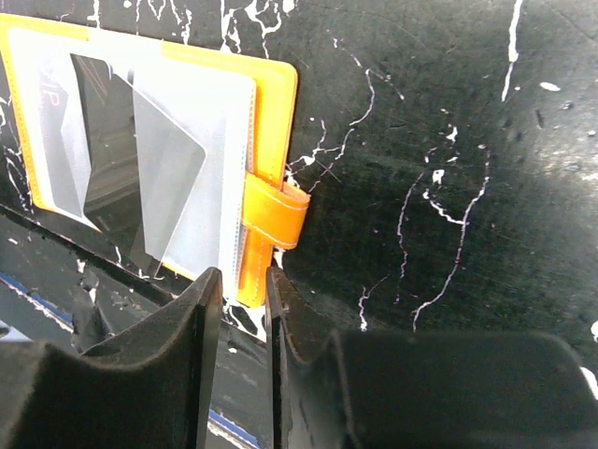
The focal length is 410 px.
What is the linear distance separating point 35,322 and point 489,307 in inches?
13.11

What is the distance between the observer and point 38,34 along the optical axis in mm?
173

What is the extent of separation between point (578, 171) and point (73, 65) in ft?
0.62

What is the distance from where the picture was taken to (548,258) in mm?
128

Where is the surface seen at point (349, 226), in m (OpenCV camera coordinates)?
(0.018, 0.001, 0.152)

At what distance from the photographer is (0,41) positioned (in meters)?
0.19

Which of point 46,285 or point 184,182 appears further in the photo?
point 46,285

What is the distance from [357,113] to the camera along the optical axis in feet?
0.44

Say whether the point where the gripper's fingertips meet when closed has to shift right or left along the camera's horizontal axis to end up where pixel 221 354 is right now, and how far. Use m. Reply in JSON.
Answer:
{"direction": "left", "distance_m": 0.022}

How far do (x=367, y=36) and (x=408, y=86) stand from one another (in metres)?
0.02

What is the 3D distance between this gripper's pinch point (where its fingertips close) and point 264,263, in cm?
2.3

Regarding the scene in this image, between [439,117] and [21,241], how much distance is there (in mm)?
294

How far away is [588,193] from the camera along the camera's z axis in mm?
117

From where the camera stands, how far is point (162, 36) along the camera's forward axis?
15.5 centimetres

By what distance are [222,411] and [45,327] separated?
0.566 ft

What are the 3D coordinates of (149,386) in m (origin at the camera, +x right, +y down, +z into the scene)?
(-0.024, 0.026, 0.062)

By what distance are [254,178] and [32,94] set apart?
0.421 ft

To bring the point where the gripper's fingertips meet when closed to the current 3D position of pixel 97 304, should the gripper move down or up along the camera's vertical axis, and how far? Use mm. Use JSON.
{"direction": "down", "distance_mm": 35}

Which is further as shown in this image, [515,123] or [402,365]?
[515,123]

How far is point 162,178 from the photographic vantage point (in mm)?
168

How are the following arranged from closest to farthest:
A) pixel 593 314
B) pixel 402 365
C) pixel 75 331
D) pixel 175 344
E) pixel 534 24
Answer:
pixel 402 365
pixel 175 344
pixel 534 24
pixel 593 314
pixel 75 331

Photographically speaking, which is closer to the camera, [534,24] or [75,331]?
[534,24]

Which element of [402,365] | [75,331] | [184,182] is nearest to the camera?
[402,365]

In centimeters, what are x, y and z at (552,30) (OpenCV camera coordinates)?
(6.3, -4.8, 10.7)

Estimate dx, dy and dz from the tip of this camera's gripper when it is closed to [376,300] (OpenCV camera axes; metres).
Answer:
(0.051, 0.010, 0.013)

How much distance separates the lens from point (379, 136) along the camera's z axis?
5.31 inches

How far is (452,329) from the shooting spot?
151mm
